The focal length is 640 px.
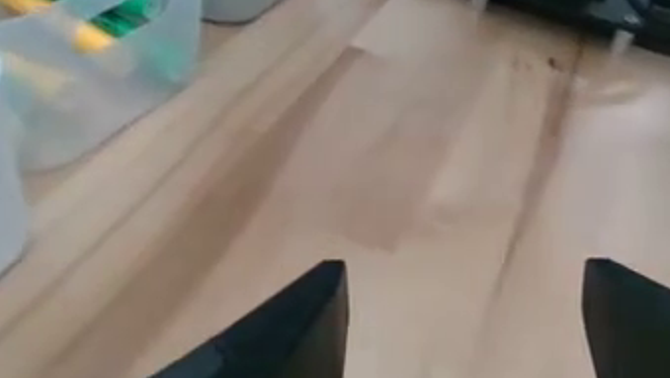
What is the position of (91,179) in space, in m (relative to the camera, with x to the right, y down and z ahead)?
(-0.113, -0.005, 0.316)

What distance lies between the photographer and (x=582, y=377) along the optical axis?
0.250 metres

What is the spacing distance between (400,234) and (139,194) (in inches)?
4.84

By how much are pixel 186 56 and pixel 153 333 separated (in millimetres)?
165

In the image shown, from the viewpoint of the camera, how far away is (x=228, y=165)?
0.329 meters

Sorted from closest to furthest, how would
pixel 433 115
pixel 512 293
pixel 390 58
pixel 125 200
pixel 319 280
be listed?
pixel 319 280 < pixel 512 293 < pixel 125 200 < pixel 433 115 < pixel 390 58

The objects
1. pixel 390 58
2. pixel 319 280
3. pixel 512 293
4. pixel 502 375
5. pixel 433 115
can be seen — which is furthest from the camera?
pixel 390 58

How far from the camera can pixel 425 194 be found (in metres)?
0.321

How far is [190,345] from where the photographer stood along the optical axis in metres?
0.254

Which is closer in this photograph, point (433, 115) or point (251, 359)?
point (251, 359)

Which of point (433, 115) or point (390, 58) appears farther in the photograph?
point (390, 58)

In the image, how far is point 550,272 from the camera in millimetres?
288

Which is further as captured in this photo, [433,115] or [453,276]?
[433,115]

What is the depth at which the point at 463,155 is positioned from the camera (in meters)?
0.345

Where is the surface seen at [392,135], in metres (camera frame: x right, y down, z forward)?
(0.032, -0.030, 0.354)

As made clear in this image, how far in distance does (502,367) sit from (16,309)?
19.1 cm

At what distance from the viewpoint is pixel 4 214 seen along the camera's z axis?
10.27 inches

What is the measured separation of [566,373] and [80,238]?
0.213m

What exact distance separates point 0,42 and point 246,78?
147mm

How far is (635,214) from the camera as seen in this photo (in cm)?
31.9

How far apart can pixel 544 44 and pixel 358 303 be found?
10.29 inches

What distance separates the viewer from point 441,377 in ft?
0.814

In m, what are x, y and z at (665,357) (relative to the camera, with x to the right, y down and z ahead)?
(0.041, 0.021, 0.075)
